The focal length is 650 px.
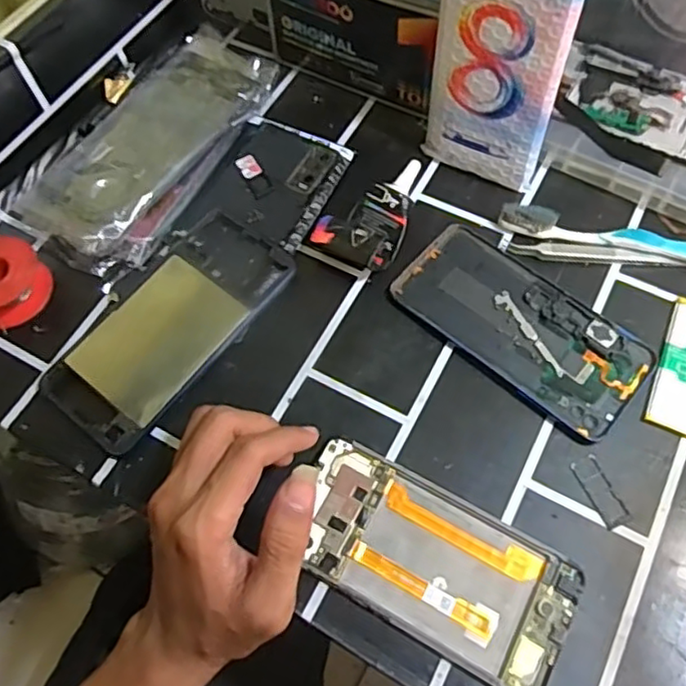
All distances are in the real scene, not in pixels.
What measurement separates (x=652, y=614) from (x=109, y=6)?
51.8 centimetres

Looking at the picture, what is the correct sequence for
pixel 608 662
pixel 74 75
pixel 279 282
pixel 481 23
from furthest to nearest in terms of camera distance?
pixel 74 75
pixel 279 282
pixel 481 23
pixel 608 662

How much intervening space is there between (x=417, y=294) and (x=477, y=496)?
12.9 cm

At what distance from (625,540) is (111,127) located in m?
0.410

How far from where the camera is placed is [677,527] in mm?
351

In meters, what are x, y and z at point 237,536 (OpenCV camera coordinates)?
(-0.049, 0.089, 0.307)

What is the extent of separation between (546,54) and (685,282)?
17.0 cm

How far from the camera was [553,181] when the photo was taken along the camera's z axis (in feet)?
1.490

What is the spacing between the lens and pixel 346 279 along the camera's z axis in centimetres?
42.4

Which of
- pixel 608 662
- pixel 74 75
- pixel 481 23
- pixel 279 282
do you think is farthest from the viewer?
pixel 74 75

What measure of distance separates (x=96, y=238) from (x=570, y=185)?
32.1cm

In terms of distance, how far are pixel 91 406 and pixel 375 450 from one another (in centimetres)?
17.6

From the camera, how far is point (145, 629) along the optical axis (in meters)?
0.333

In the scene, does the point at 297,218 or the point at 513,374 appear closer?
the point at 513,374

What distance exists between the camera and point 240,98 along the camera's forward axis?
0.459 meters

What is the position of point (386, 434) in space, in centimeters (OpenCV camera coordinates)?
(2.5, 5.2, 37.9)

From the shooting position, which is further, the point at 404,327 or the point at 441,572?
the point at 404,327

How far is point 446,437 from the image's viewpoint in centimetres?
37.9

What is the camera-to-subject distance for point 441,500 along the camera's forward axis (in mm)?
361

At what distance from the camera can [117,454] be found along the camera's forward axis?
1.237ft

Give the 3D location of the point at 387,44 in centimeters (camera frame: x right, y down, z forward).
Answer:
(3.1, -20.8, 44.2)

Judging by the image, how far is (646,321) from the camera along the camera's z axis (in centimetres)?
39.9

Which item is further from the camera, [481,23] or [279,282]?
[279,282]
